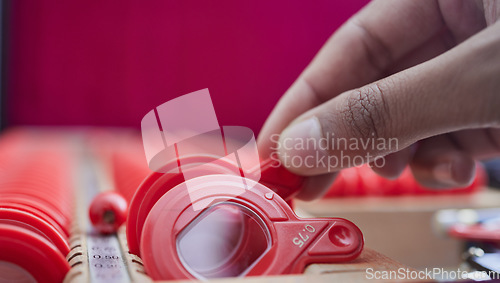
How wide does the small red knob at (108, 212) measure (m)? Around 0.011 meters
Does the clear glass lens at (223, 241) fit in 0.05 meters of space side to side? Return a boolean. True
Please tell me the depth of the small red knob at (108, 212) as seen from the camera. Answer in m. Around 0.223 meters
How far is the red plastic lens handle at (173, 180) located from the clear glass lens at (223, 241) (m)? Around 0.022 meters
